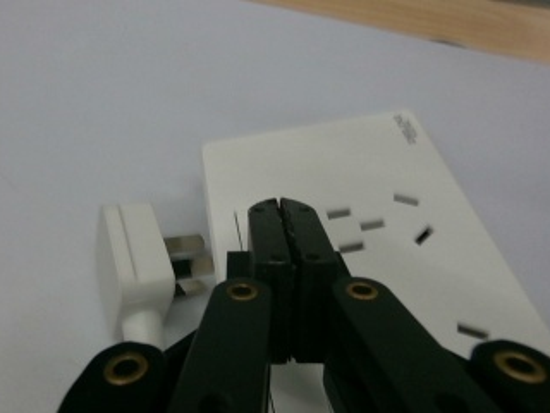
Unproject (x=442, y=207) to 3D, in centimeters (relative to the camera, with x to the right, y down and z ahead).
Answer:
(5.4, 0.0, 12.6)

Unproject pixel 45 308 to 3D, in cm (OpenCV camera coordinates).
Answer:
(-8.3, 3.7, 12.9)

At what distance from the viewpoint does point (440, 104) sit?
0.19 metres

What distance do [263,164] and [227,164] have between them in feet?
0.04

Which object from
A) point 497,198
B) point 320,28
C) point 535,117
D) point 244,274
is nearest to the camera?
point 244,274

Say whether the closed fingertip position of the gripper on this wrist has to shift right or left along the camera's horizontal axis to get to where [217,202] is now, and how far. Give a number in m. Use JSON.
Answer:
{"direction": "left", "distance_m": 0.019}

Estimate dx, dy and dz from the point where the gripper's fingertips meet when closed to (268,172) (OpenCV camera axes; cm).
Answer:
(-0.2, -1.8, 2.0)

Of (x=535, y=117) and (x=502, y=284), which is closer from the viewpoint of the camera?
(x=502, y=284)

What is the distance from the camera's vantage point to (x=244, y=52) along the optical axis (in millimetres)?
213

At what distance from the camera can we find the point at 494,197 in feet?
0.52

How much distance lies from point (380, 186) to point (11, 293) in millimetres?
140

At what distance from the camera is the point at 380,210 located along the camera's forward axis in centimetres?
12.5

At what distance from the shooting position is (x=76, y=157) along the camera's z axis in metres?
0.17

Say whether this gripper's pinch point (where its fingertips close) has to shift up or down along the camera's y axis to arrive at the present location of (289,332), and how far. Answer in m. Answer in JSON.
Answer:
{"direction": "down", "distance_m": 0.020}

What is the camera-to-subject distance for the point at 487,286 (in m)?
0.11

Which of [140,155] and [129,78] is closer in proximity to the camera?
[140,155]

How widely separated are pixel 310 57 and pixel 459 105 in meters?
0.08

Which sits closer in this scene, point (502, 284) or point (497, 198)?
point (502, 284)

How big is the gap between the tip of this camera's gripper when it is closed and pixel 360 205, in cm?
3.2

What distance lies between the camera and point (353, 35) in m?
0.22

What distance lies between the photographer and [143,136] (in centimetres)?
17.6

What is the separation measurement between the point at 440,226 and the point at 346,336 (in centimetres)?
7.1

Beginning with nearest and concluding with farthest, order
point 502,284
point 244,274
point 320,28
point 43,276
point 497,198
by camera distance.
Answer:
point 244,274
point 502,284
point 43,276
point 497,198
point 320,28

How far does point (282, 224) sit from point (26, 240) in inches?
4.56

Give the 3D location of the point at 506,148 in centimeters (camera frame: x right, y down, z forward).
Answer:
(10.2, -2.6, 17.3)

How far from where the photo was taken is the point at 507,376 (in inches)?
2.20

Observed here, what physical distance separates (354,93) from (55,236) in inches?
6.09
